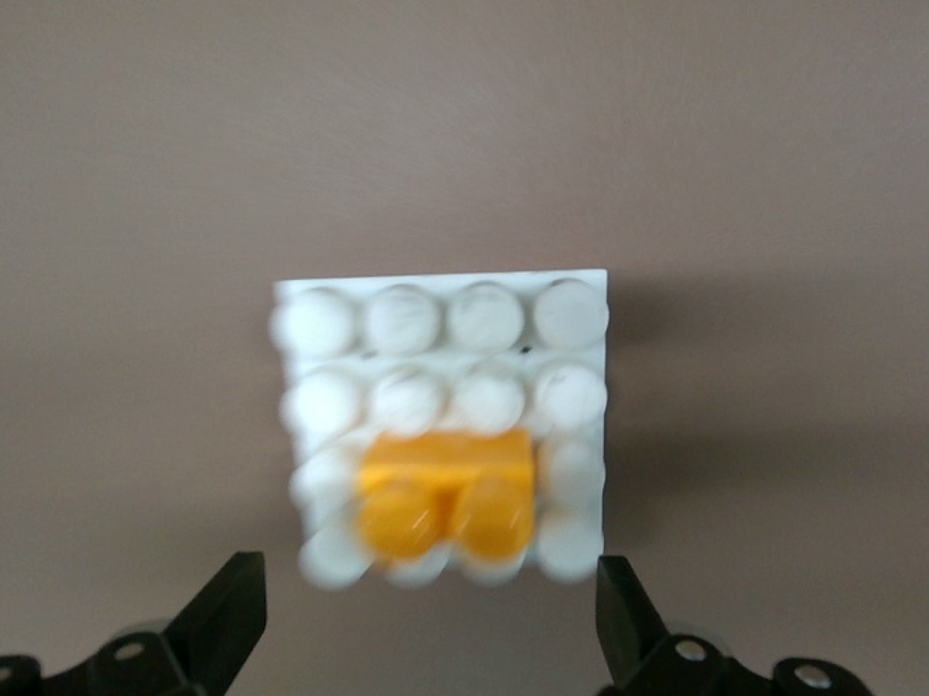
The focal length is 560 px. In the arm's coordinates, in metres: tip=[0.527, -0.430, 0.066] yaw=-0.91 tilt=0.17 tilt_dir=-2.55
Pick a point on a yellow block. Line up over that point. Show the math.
Yellow block: at (444, 492)
Spot straight below the gripper: (440, 509)
Error right in the picture ≈ 0.001 m
Error up in the picture ≈ 0.003 m
Picture right, in the arm's axes = (cos(yaw), sin(yaw)) = (cos(-0.91), sin(-0.91)) = (0.614, -0.790)
Picture up, in the arm's axes = (-sin(yaw), cos(yaw)) = (0.790, 0.614)
Move = error right × picture right + error up × picture up = 0.001 × (0.614, -0.790) + 0.003 × (0.790, 0.614) = (0.003, 0.001) m
Target = tip + move = (0.527, -0.430) + (0.003, 0.001) = (0.530, -0.429) m
Length of the move = √(0.003² + 0.001²) = 0.003 m
Lined up before the move (within 0.02 m)? 0.003 < 0.02, so yes
